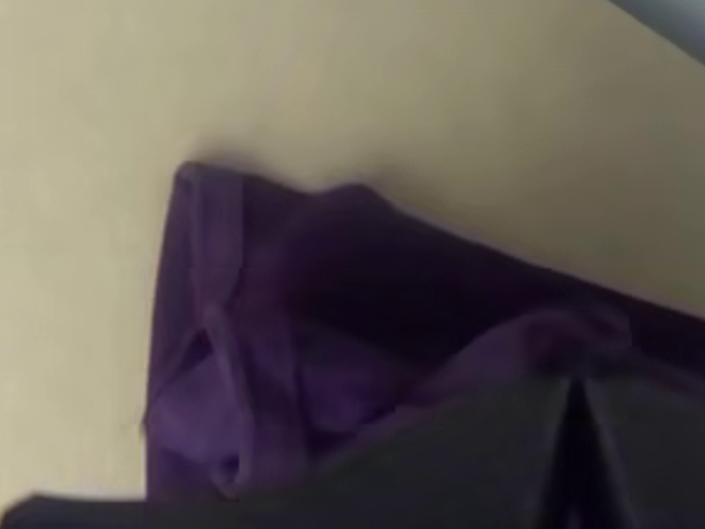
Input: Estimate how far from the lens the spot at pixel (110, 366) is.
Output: 9.7 inches
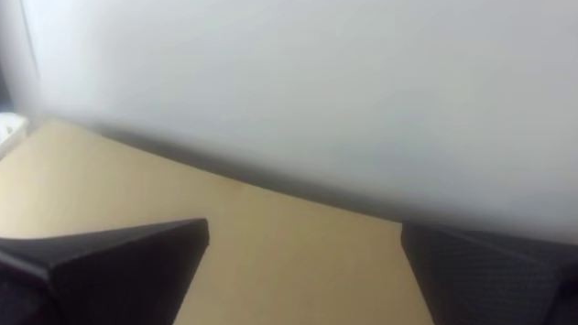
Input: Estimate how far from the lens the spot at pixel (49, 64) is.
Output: 30.2 inches
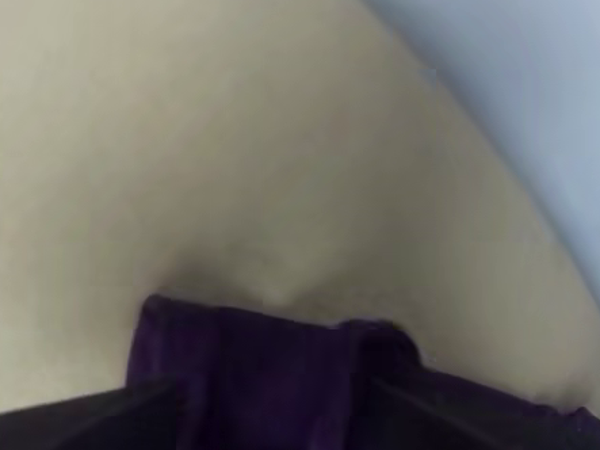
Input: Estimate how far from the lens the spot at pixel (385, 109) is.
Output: 8.6 inches
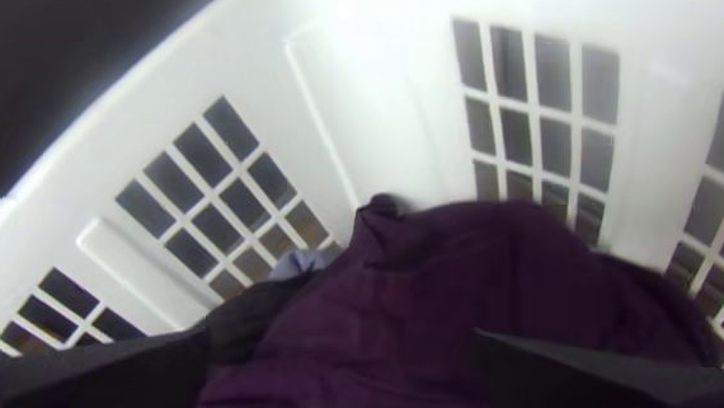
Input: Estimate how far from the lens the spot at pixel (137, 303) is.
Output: 8.7 inches
